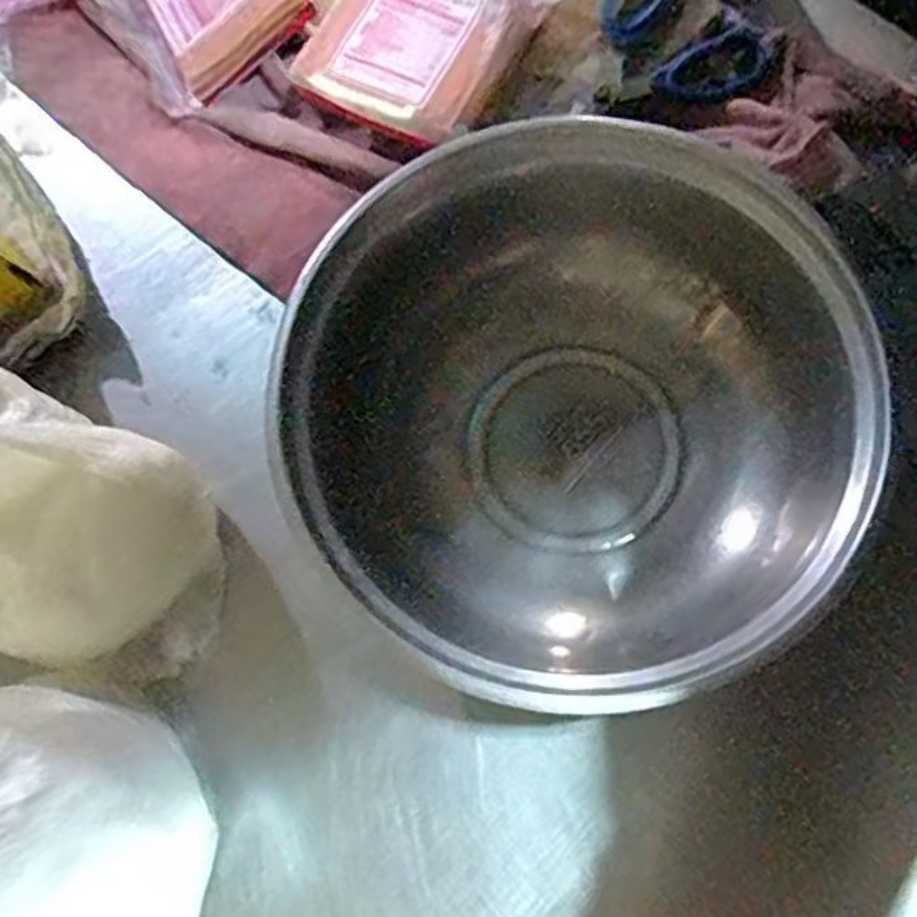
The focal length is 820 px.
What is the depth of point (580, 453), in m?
0.366
